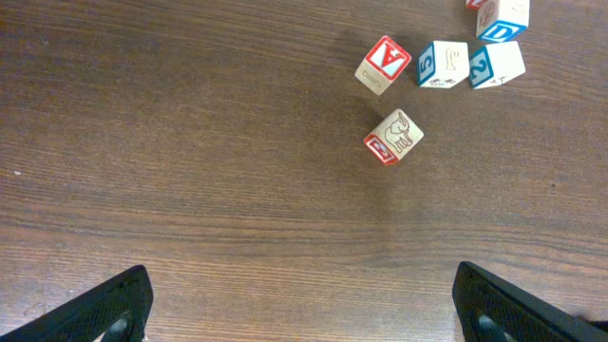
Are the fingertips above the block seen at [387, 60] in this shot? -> No.
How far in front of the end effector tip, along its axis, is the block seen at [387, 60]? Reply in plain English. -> Along the tool axis, the block seen at [387, 60] sits beyond the tool tip by 19.4 centimeters.
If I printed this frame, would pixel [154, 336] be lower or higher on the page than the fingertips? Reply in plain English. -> In the frame, pixel [154, 336] appears lower than the fingertips.
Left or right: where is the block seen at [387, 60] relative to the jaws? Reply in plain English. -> Horizontally, the block seen at [387, 60] is offset from the gripper to the right.
